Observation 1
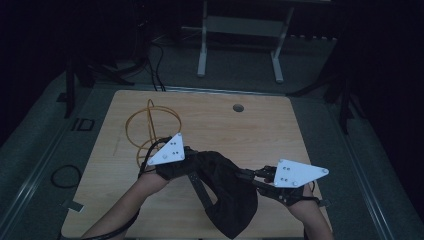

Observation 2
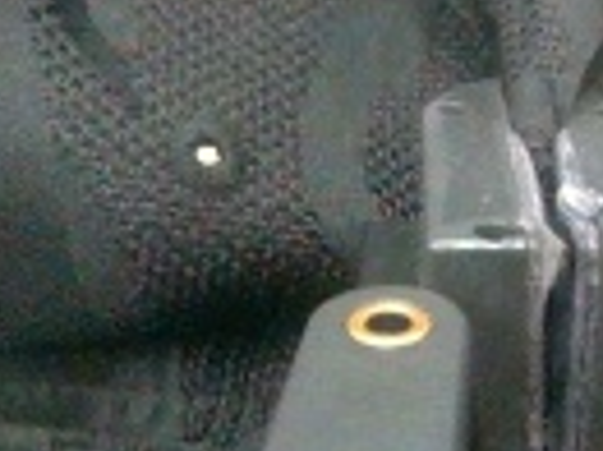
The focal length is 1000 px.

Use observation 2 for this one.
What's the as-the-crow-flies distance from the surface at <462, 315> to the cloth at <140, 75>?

60 millimetres

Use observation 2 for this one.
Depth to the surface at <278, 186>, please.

122 millimetres

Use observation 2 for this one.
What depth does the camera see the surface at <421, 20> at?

131 millimetres

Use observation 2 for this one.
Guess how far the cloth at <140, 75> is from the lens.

121 millimetres

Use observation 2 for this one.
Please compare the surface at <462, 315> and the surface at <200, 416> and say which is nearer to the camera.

the surface at <462, 315>

